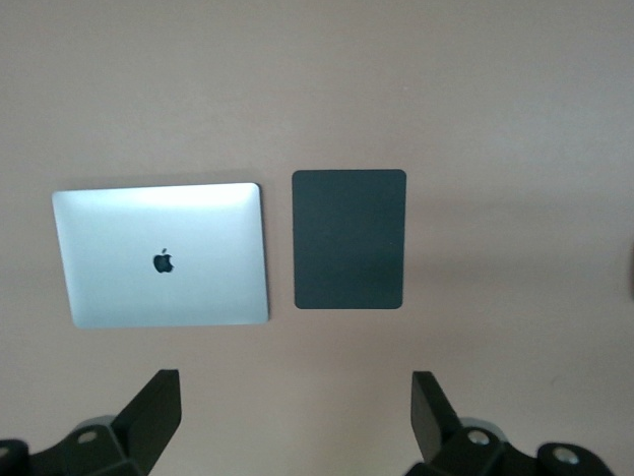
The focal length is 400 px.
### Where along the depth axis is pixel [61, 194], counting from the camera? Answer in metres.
0.577 m

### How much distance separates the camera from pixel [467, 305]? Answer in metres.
0.597 m

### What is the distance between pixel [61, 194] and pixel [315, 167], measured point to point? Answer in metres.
0.375 m

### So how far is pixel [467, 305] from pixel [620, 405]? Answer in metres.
0.305 m

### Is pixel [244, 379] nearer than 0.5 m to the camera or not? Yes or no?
no

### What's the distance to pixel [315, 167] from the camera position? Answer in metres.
0.566 m

